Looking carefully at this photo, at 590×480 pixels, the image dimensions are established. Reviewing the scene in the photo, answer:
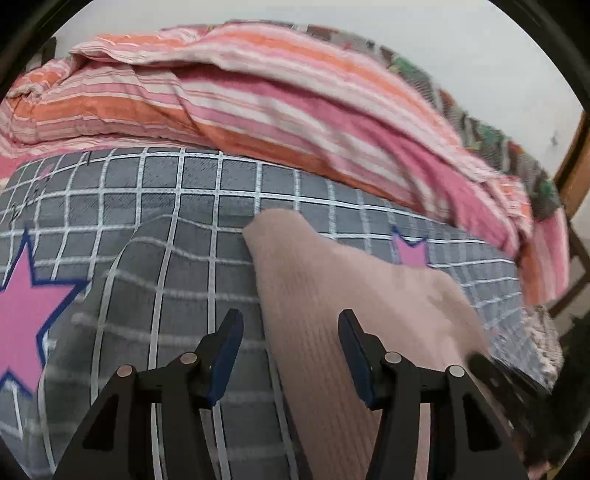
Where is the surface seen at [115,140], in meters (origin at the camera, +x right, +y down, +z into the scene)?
(-0.260, -0.172, 0.227)

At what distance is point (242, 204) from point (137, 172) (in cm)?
11.9

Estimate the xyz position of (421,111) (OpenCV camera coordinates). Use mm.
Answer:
(197, -219, 250)

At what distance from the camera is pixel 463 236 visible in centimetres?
32.0

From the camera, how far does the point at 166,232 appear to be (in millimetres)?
179

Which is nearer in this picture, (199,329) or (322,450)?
(322,450)

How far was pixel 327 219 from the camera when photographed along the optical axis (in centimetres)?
25.1

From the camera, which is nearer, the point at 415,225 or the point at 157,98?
the point at 157,98

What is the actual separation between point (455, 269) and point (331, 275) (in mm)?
284

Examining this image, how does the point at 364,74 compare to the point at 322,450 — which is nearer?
the point at 322,450

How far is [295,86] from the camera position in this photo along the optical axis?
0.21 meters

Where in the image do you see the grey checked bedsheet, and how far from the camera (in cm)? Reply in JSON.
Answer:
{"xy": [177, 280], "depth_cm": 16.7}

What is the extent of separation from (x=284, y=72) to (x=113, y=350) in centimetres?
30.8

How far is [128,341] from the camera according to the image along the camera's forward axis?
118 mm

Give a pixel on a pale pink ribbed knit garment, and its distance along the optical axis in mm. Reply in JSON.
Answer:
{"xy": [313, 280], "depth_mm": 147}

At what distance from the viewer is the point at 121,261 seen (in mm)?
134

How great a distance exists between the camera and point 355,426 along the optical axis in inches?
3.20

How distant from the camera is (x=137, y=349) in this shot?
119mm

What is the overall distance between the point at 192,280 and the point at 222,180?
0.11 m
